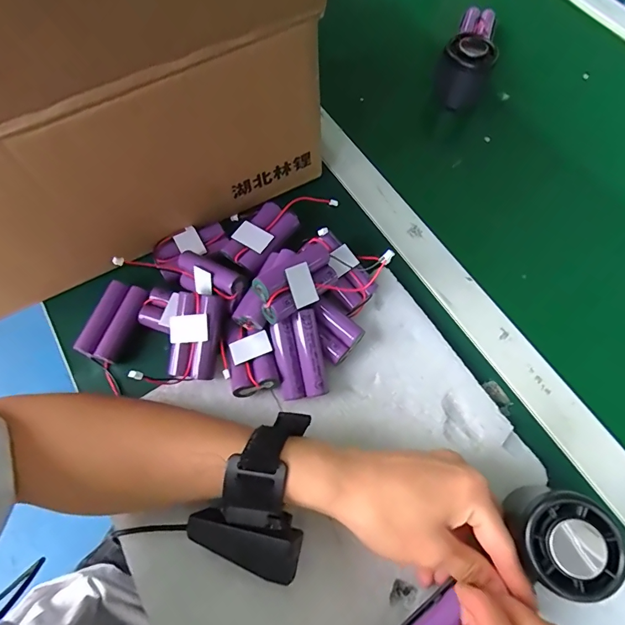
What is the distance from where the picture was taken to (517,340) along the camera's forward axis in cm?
35.2

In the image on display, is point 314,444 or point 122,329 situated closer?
point 314,444

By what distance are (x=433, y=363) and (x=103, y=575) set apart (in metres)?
0.394

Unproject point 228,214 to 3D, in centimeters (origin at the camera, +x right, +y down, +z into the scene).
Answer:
(-8.0, -9.2, 38.9)

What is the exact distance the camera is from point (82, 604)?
15.22 inches

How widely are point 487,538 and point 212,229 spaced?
12.37 inches

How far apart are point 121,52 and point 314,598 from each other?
0.450 metres

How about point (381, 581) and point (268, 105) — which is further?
point (268, 105)

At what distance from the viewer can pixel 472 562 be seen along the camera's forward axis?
0.780 feet

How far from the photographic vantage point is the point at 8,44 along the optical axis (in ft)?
0.757

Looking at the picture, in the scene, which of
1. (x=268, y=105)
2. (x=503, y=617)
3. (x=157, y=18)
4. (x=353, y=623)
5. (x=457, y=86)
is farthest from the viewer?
(x=457, y=86)

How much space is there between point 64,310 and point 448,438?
0.345 metres

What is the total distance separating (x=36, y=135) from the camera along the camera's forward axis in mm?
240

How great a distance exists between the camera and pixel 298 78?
0.988 feet

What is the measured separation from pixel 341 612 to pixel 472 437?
14.9 centimetres

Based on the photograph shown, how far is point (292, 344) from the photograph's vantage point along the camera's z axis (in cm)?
31.5

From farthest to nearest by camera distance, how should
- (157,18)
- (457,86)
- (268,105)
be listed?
(457,86), (157,18), (268,105)

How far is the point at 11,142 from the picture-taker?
0.236 m

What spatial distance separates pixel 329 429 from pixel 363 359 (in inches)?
2.43

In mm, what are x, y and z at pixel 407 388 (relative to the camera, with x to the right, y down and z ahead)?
(75, 60, 325)

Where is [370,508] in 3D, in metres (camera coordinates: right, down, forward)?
(0.032, 0.110, 0.230)

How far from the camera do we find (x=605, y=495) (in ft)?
1.011

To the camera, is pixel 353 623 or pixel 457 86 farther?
pixel 457 86
